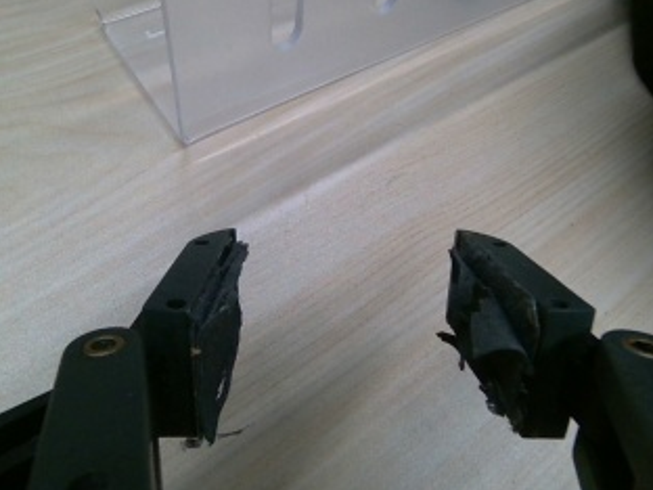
Operator: Estimate depth: the point at x=381, y=417. Use a full sentence.
Robot: The estimated depth of the point at x=381, y=417 from the camera is 13.0 cm.
Operator: Tell me the distance from the camera to the point at x=545, y=365. Tell me briefly.
Robot: The point at x=545, y=365 is at a depth of 7.3 cm.
Operator: how much further is the point at x=314, y=55 than the point at x=469, y=298 from the cam
Use a full sentence.
Robot: Taking the point at x=469, y=298 as the reference, the point at x=314, y=55 is farther away by 6.5 cm.
Operator: How far off is the point at x=59, y=409 from whoever took this picture? Use a full sentence.
Robot: Relative to the camera, the point at x=59, y=409 sits at a depth of 5.4 cm.
Operator: How much more depth does the point at x=294, y=124 have than the point at x=84, y=384? Use a full sentence.
Robot: Along the optical axis, the point at x=294, y=124 is offset behind the point at x=84, y=384 by 11.1 cm.
Operator: So how far is the point at x=294, y=124 from the point at x=545, y=365? Use a full sentence.
Robot: Measured point to point, the point at x=294, y=124 and the point at x=545, y=365 are 12.5 cm apart.
